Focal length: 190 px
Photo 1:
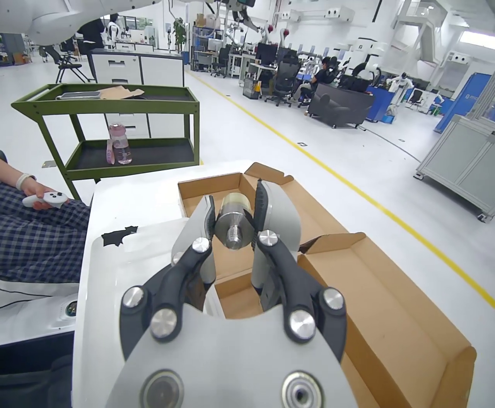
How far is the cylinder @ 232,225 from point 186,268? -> 4 cm.
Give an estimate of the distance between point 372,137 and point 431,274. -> 299 cm.
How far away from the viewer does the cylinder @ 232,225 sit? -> 11 cm.
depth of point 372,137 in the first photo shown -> 338 cm.
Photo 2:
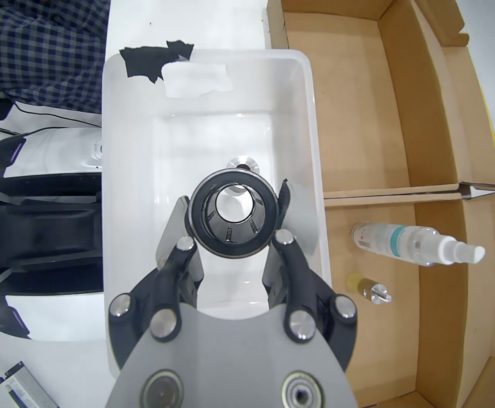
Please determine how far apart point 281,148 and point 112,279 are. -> 24 cm.
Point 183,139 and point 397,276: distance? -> 38 cm.
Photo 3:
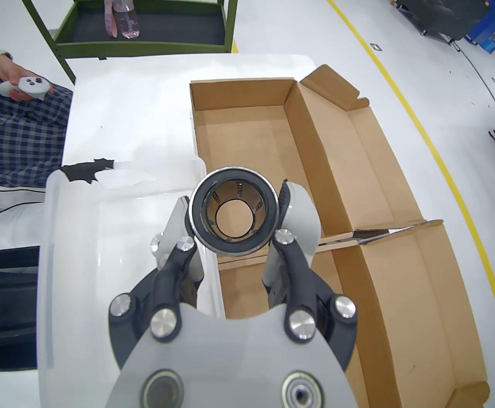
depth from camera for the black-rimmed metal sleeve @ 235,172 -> 11 cm.
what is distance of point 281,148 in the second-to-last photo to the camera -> 26 cm.
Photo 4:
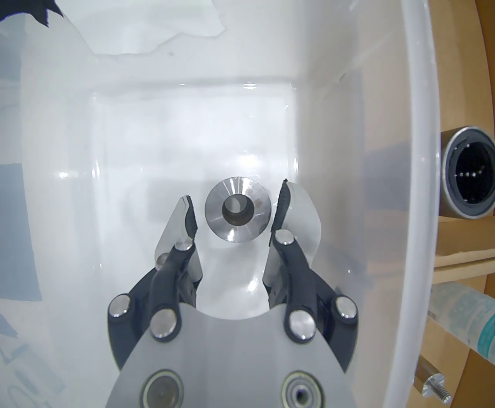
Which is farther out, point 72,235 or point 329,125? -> Point 72,235.
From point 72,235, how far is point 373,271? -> 22 cm.
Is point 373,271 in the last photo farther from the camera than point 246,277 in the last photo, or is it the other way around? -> Point 246,277 in the last photo.
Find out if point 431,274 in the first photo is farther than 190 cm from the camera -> No.
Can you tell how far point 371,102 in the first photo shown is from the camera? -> 334 cm.
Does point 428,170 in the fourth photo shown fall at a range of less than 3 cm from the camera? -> No.
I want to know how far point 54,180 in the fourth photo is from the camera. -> 15 cm.
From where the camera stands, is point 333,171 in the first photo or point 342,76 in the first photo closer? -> Point 333,171 in the first photo.
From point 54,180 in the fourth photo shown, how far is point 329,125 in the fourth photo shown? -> 22 cm.
